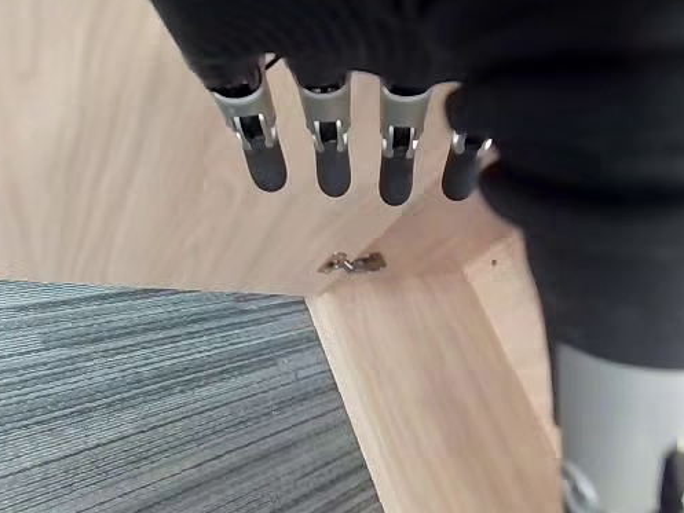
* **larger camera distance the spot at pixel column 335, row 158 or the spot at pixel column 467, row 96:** The spot at pixel column 335, row 158.
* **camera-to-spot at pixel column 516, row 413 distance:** 0.619 m.
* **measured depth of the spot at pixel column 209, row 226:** 0.443 m.
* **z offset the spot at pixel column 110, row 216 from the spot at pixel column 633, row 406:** 0.343 m.
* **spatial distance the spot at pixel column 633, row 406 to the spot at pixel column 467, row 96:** 0.054 m.
